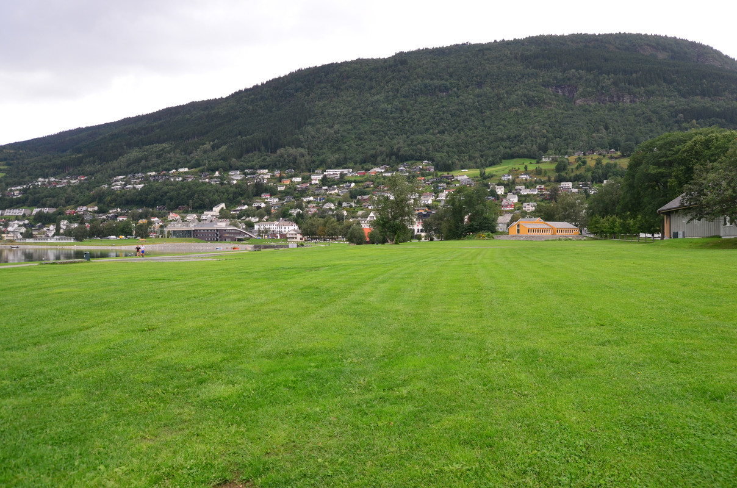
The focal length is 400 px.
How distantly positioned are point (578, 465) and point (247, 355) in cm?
499

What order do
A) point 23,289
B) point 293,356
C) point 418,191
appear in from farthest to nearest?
1. point 418,191
2. point 23,289
3. point 293,356

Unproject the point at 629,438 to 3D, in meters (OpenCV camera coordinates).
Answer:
(2.69, 2.00, 4.09)

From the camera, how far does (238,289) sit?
1340 cm

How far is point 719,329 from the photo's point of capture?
749 centimetres

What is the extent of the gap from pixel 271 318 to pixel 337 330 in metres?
1.91

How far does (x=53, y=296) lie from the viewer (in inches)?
467

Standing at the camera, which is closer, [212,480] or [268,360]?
[212,480]

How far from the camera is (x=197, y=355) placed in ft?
21.8

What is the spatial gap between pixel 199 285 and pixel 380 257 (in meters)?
18.2

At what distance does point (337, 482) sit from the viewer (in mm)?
3604

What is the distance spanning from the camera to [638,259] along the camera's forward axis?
22438mm

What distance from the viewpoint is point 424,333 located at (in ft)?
26.1

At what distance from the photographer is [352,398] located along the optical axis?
5.14 meters

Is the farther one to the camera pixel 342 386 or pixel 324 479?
pixel 342 386

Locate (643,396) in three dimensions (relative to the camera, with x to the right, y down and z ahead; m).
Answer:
(3.45, 1.91, 4.99)

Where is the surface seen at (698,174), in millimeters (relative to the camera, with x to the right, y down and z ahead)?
(31785, -6733, 38250)

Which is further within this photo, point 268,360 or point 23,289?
point 23,289

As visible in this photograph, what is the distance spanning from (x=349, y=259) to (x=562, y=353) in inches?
863

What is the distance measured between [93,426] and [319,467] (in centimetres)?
265

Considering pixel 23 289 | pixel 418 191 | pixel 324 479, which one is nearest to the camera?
pixel 324 479

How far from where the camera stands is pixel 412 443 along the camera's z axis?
4.12 metres

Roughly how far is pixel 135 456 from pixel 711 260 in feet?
83.5
